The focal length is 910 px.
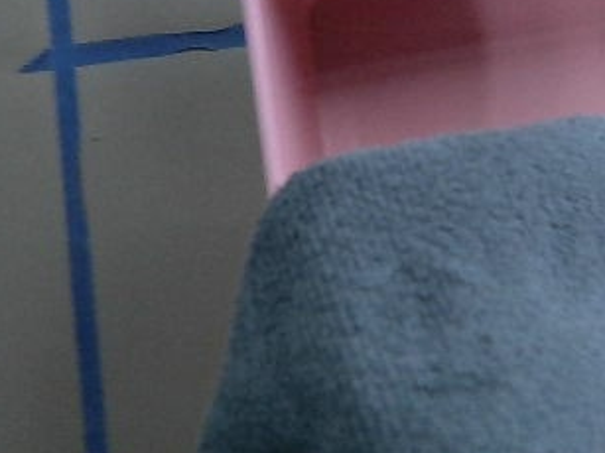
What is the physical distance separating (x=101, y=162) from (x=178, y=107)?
0.136ft

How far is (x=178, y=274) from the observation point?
40.6 cm

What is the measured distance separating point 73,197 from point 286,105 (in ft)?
0.427

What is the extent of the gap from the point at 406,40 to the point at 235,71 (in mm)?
76

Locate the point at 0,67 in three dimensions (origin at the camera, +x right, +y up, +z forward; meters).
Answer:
(-0.132, 0.070, 0.412)

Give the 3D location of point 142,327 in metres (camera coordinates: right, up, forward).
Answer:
(-0.069, -0.044, 0.409)

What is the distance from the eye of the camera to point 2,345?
0.417 metres

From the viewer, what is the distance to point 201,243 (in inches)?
15.93

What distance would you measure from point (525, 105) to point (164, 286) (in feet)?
0.576

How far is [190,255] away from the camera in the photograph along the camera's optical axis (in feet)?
1.330

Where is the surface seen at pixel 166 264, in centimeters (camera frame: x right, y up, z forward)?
(-5.9, -1.7, 40.7)

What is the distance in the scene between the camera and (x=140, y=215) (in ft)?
1.336

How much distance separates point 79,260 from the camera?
1.349 feet

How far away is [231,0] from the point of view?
1.310ft

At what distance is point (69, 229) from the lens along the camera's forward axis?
41.1cm

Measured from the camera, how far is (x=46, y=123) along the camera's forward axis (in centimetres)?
41.1

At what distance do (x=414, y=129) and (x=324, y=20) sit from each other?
2.41 inches

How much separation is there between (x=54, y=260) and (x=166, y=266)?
1.95 inches
